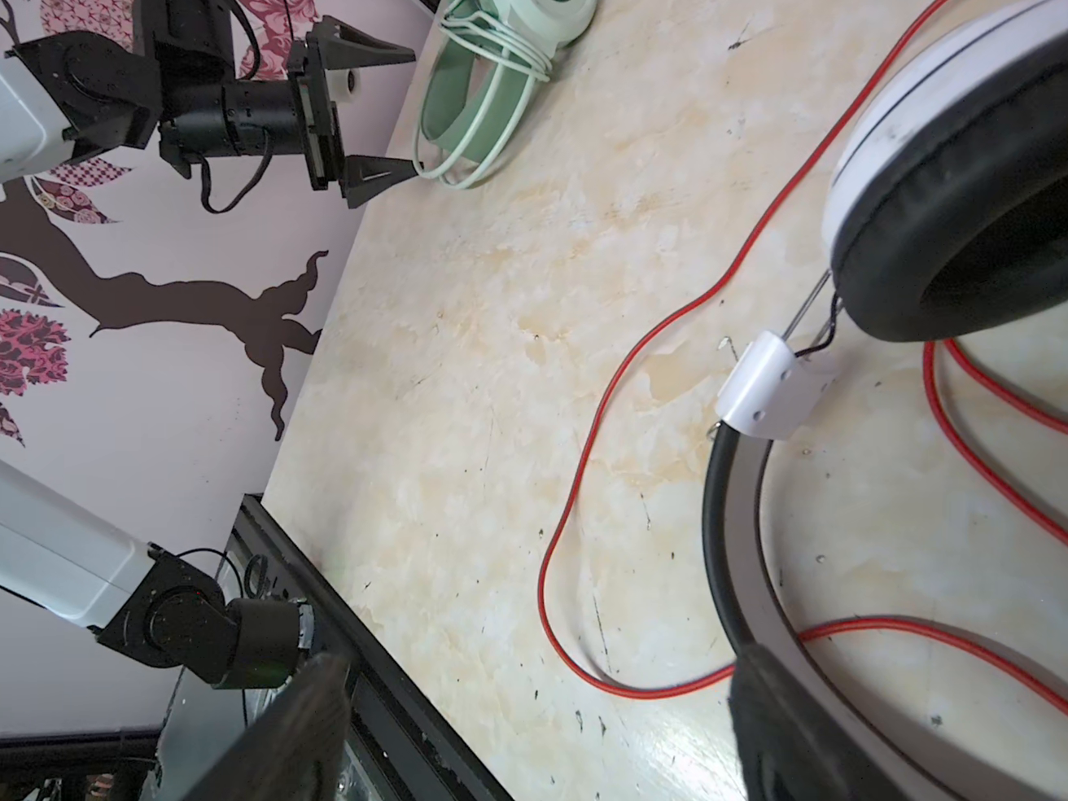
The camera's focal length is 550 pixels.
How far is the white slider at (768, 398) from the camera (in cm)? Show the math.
True span ≈ 3.2 cm
Edge pixels: (745, 435), (797, 353)
Span in the image = √((797 − 745)² + (435 − 353)²) = 97 px
Distance from the camera = focal length × true span ÷ span in the image = 550 × 3.2 ÷ 97 = 18.1 cm
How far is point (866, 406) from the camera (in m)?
0.215
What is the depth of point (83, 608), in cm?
37.8
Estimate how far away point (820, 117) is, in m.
0.270
